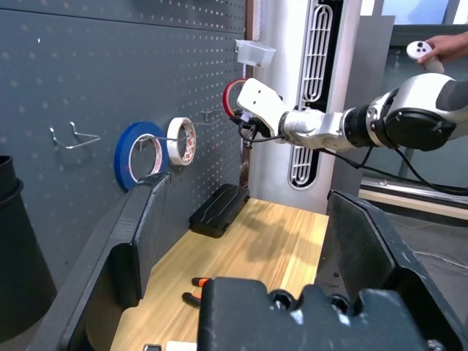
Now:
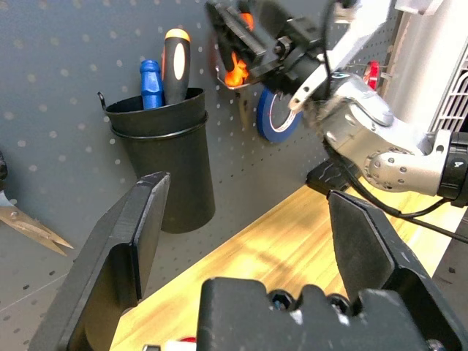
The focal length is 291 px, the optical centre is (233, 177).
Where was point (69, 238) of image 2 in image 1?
out of view
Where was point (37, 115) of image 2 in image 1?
out of view
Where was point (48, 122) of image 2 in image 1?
out of view
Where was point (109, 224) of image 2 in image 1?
on the gripper
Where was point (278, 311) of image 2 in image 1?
on the gripper
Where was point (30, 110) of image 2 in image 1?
out of view
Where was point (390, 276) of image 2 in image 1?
on the gripper
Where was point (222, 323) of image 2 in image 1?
on the gripper
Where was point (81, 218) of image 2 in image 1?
out of view
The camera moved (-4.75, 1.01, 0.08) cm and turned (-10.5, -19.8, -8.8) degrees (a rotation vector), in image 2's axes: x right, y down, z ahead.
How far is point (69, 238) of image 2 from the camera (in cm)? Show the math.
Same point in image 1: out of view, so can't triangulate
Depth by eye ~ 27.8 cm
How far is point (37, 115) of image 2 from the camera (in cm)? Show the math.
Same point in image 1: out of view, so can't triangulate
Depth by eye ~ 23.0 cm
